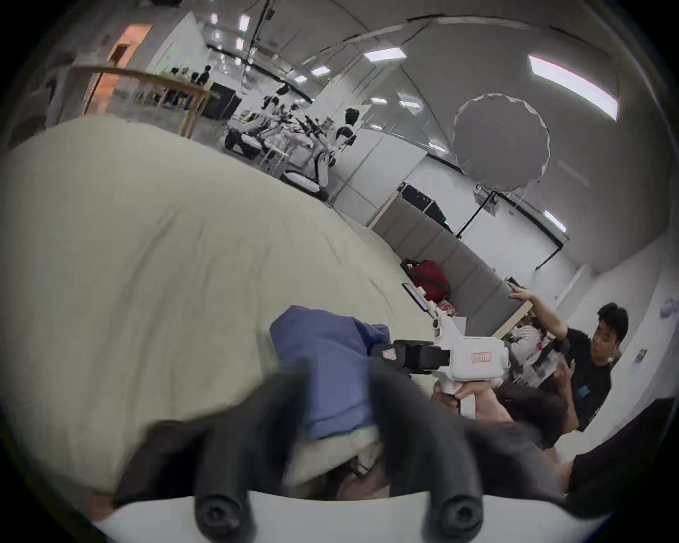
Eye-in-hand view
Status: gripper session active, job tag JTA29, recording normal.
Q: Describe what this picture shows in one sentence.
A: A fisheye view from a gripper shows a bed with a pale sheet and a piece of folded fabric on it, in a large bright room with people and equipment around.
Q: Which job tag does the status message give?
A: Job tag JTA29
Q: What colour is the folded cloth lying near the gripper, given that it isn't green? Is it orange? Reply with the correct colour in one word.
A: Blue
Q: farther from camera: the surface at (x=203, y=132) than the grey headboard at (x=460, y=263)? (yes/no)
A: Yes
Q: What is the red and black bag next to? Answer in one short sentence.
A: The bag is next to the padded grey headboard.
